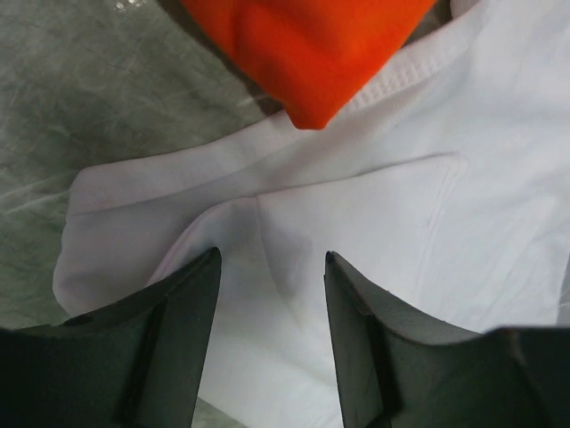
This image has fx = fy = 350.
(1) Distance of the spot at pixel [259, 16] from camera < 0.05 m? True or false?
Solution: false
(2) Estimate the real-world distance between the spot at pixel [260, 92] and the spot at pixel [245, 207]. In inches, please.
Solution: approximately 2 in
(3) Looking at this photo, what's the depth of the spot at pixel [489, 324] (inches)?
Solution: approximately 14 in
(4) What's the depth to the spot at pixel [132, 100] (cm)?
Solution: approximately 11 cm
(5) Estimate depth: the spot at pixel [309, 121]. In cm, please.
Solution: approximately 12 cm
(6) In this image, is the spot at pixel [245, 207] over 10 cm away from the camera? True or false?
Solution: true
